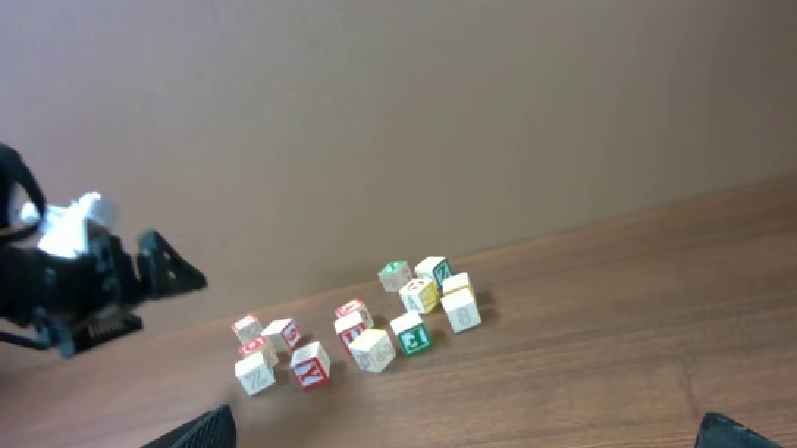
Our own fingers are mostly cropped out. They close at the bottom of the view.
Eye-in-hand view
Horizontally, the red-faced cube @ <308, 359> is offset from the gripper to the left.
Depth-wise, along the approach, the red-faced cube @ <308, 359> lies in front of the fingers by 32.0 cm.
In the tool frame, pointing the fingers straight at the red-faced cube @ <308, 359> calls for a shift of 15.9 cm to the left and 21.7 cm down.
